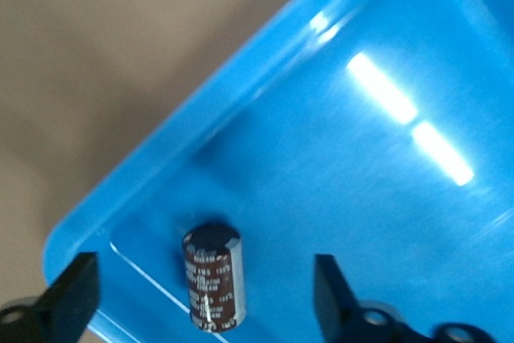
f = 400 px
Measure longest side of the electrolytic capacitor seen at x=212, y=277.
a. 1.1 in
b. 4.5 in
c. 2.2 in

c

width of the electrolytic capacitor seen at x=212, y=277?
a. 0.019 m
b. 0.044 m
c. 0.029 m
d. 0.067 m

c

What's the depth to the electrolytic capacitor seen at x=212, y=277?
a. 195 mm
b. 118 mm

a

